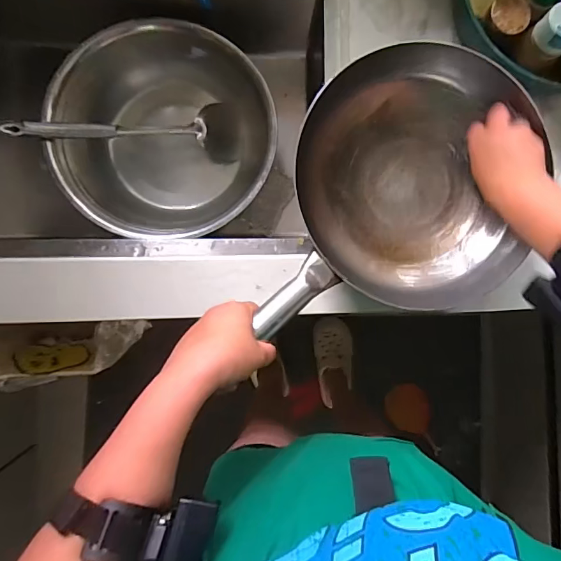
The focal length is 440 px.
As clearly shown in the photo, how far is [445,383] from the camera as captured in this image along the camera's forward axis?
141.3cm

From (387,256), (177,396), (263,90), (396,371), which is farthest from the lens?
(396,371)

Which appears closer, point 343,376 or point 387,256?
point 387,256

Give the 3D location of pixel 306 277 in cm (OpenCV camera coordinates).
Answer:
(3.3, -0.6, 49.7)

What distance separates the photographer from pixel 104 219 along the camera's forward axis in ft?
2.199

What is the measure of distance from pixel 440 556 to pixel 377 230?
42.0cm

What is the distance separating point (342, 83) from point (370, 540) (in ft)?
1.610

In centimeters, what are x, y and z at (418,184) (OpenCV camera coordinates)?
(19.6, -13.7, 58.2)

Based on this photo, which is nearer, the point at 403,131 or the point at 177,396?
the point at 177,396

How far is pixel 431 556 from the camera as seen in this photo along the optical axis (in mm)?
225

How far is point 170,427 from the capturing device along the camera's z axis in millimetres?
374

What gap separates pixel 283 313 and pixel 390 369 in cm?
108.6

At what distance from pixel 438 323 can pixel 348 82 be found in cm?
106.7

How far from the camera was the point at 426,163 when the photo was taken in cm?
57.7

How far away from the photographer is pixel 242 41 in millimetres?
771

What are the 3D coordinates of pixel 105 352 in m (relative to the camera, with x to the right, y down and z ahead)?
(-0.251, 0.100, 0.703)

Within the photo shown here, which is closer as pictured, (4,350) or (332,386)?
(4,350)

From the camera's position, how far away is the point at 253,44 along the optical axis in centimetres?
77.3

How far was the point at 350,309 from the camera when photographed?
1.873ft

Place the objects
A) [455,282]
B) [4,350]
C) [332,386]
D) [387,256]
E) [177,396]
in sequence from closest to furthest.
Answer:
[177,396] < [455,282] < [387,256] < [4,350] < [332,386]

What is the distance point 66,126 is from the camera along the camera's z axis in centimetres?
67.2

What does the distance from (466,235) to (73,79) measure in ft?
1.976

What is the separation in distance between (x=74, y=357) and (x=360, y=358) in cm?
96.3
